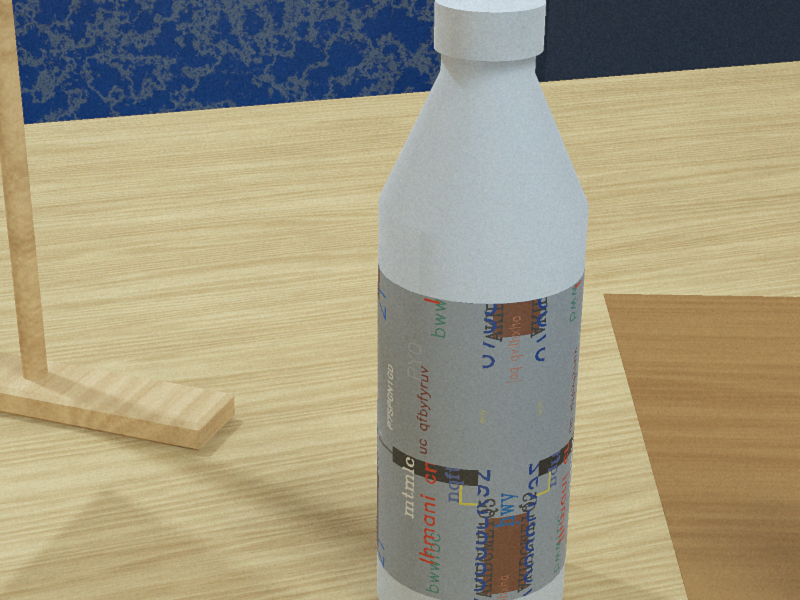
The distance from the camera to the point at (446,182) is 0.390 meters.
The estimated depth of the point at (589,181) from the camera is 0.838 meters.
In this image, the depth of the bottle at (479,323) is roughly 0.397 meters.
